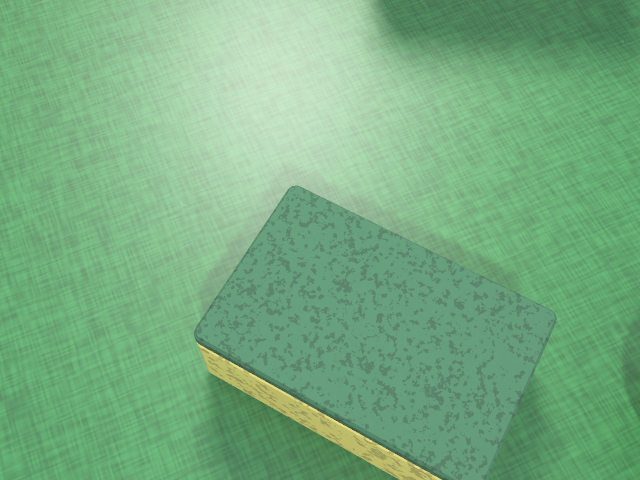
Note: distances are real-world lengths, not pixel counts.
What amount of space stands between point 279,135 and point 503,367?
149 mm

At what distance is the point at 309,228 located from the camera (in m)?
0.277

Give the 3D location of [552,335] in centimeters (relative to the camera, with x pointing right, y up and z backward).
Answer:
(9.2, -3.8, -30.4)

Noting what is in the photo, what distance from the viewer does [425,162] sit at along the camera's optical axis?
33.9 cm

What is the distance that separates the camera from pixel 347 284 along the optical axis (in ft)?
0.879

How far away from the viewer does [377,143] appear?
34.3cm

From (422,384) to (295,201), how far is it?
0.081 m

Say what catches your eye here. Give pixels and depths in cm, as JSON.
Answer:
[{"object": "sponge", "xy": [375, 341], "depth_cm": 25.9}]

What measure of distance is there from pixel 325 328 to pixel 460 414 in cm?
5.3

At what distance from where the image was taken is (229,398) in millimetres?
290

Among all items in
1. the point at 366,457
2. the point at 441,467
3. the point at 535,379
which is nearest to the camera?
the point at 441,467

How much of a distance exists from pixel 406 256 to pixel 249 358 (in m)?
0.066

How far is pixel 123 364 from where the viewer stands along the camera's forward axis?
296mm

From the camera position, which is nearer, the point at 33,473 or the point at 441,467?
the point at 441,467

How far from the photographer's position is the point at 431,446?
243 millimetres

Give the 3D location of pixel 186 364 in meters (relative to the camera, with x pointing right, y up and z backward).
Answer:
(-0.052, -0.048, -0.296)

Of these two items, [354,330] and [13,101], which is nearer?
[354,330]

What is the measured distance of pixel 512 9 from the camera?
379 mm
